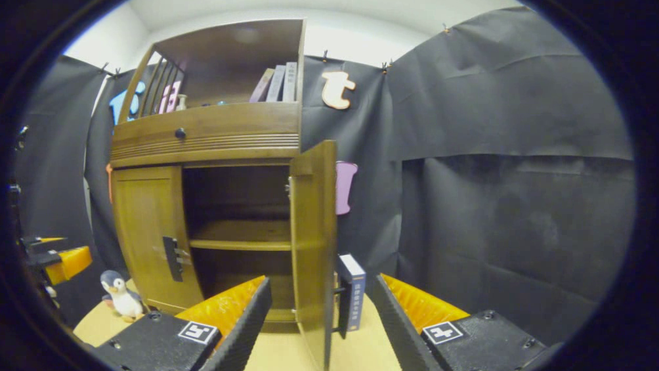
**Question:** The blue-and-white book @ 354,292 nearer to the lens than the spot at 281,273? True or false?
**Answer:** true

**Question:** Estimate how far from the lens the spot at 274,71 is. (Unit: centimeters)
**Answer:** 67.4

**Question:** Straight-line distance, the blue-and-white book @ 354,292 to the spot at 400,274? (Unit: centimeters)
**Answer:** 71.3

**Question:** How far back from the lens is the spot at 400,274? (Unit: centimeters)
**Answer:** 107.6

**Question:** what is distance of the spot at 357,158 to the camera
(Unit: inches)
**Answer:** 44.9

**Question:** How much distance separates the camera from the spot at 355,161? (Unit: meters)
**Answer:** 1.135

